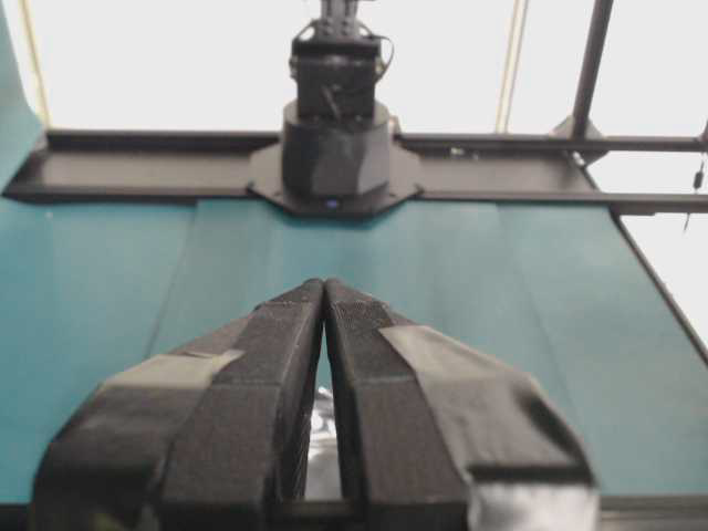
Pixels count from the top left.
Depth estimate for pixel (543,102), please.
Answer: about 89.8 cm
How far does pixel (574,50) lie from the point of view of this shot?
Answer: about 86.7 cm
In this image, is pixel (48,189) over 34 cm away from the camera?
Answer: yep
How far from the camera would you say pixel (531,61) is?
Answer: about 87.5 cm
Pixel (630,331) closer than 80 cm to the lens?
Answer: yep
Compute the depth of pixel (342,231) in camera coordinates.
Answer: about 66.4 cm
